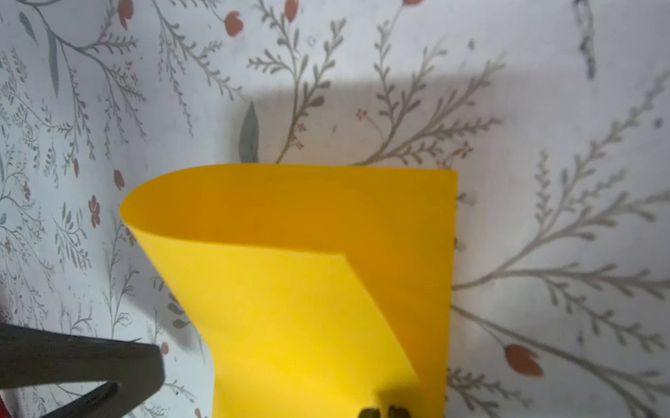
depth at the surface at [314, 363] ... 0.109 m.
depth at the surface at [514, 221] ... 0.070 m.
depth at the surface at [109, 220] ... 0.209 m.
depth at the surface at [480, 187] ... 0.075 m.
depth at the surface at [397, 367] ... 0.088 m.
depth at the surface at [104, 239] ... 0.216 m.
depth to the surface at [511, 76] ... 0.069 m.
